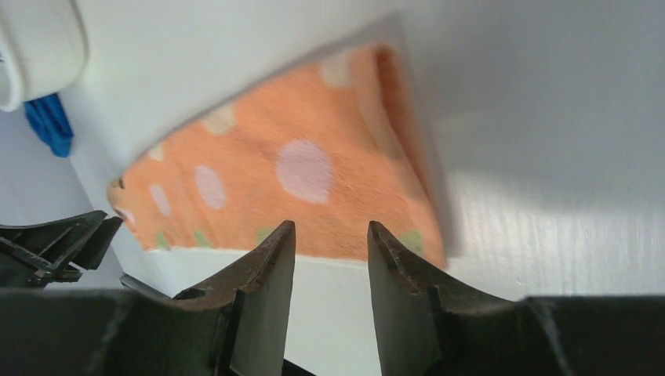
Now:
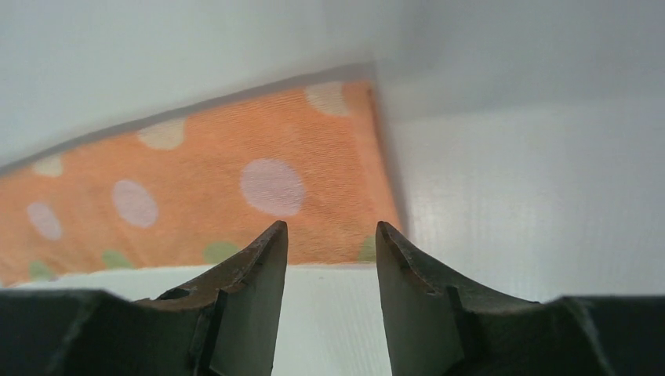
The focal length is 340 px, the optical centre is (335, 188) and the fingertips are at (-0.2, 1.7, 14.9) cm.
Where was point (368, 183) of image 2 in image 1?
[390, 166]
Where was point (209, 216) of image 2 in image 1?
[257, 201]
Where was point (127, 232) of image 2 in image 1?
[207, 213]
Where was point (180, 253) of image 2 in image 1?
[241, 237]
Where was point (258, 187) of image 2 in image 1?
[293, 171]
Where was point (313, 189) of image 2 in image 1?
[339, 173]
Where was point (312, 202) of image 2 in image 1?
[339, 189]
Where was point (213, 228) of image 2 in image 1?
[261, 213]
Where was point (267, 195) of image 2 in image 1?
[301, 180]
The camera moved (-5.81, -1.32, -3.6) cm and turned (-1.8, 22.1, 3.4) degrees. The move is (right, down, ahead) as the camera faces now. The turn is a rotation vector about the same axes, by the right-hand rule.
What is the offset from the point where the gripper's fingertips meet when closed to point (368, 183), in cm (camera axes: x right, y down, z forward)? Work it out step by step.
In image 1: (390, 166)
Lens distortion: small
Without the rotation = (390, 166) rotated by (1.8, -22.1, -3.4) degrees = (255, 155)
Parallax in x = 255 − 368 = -113 px
Pixels from centre = 255 − 335 = -80 px
Depth = (focal length × move right − pixels from centre × move ahead) / parallax = (340 × (-5.81) − (-80) × (-3.6)) / (-113) = (-1975.4 − 288) / (-113) = -2263.4 / (-113) = 20.0 cm
Right of the camera = (x − centre x) × depth / focal length = (368 − 335) × 20.0 / 340 = 1.9 cm
Down from the camera = (y − centre y) × depth / focal length = (183 − 188) × 20.0 / 340 = -0.3 cm
From the fingertips = (right, down, depth) − fingertips = (1.9, -0.3, 20.0) − (-0.2, 1.7, 14.9) = (2.1, -2.0, 5.1) cm
Between the fingers? no
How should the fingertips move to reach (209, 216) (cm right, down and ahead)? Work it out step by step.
In image 1: (257, 201)
Lens distortion: small
Without the rotation = (257, 201) rotated by (1.8, -22.1, -3.4) degrees = (98, 202)
Parallax in x = 98 − 209 = -111 px
Pixels from centre = 98 − 335 = -237 px
Depth = (focal length × move right − pixels from centre × move ahead) / parallax = (340 × (-5.81) − (-237) × (-3.6)) / (-111) = (-1975.4 − 853.2) / (-111) = -2828.6 / (-111) = 25.5 cm
Right of the camera = (x − centre x) × depth / focal length = (209 − 335) × 25.5 / 340 = -9.4 cm
Down from the camera = (y − centre y) × depth / focal length = (216 − 188) × 25.5 / 340 = 2.1 cm
From the fingertips = (right, down, depth) − fingertips = (-9.4, 2.1, 25.5) − (-0.2, 1.7, 14.9) = (-9.2, 0.4, 10.6) cm
Between the fingers? no
